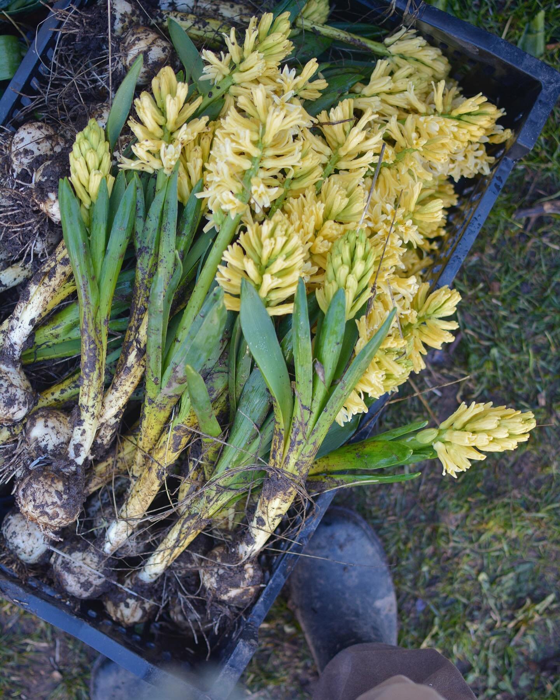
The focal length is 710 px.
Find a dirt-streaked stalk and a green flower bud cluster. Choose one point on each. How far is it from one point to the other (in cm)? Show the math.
Dirt-streaked stalk: at (161, 462), depth: about 58.8 cm
Green flower bud cluster: at (349, 272), depth: about 48.8 cm
Difference in the image plane: about 20.6 cm
Depth difference = 58.8 - 48.8 = 10.0 cm
Distance = sqrt(difference in the image plane^2 + depth difference^2) = sqrt(20.6^2 + 10.0^2) = 22.9 cm
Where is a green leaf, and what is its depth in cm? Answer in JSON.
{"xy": [266, 352], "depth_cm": 49.9}
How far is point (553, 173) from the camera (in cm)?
83.8
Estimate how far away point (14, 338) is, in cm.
61.0
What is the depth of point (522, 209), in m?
0.846
